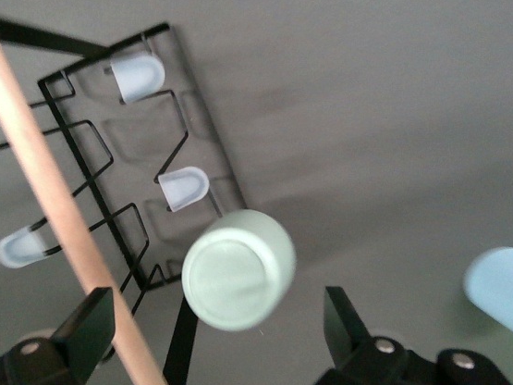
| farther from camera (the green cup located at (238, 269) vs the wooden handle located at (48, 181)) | green cup |
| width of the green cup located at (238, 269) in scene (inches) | 2.2 |
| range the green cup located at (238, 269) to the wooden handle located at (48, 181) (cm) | 10.6 |
